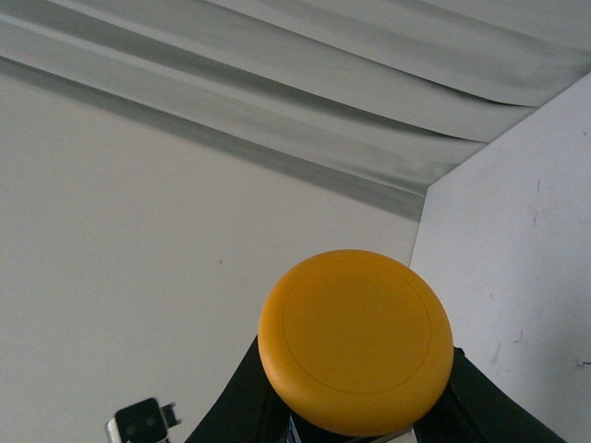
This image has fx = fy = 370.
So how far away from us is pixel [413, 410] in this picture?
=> 6.2 cm.
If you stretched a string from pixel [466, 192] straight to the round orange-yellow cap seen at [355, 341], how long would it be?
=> 70.4 cm.
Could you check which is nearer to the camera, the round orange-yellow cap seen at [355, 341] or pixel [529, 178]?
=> The round orange-yellow cap seen at [355, 341].
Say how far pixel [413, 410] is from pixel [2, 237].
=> 98.6 cm.
